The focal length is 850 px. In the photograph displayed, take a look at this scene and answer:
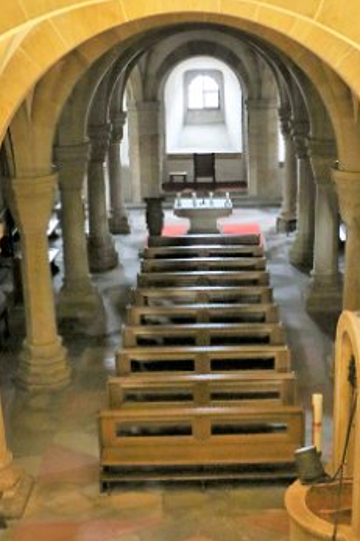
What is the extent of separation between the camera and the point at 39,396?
10559 millimetres

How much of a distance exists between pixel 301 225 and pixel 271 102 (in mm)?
6788

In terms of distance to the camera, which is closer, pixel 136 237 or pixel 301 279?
pixel 301 279

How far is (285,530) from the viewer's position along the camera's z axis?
7297 mm

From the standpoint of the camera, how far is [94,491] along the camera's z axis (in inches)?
318

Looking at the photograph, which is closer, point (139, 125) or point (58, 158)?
point (58, 158)

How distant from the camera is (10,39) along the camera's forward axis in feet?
22.4

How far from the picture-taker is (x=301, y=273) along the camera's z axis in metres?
16.1

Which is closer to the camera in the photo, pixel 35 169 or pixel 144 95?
pixel 35 169

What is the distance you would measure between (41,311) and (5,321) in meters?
1.98

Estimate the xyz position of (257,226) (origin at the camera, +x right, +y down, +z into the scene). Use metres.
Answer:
(1.80, -1.00, 19.71)

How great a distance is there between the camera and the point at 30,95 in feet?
34.2

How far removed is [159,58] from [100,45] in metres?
11.5

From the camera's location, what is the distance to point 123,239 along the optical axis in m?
19.4

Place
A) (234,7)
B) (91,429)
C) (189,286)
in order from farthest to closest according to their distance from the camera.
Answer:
(189,286) → (91,429) → (234,7)

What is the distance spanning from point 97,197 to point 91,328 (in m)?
3.89

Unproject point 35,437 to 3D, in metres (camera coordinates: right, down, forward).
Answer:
(-1.60, 1.84, 9.40)

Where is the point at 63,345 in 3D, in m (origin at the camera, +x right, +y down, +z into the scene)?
(-1.67, 1.07, 12.24)

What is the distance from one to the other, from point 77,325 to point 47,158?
11.7ft

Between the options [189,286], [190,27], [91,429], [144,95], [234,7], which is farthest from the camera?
[144,95]

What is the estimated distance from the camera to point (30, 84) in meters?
7.34

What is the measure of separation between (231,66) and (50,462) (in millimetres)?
15897

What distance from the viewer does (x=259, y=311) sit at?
33.0 feet
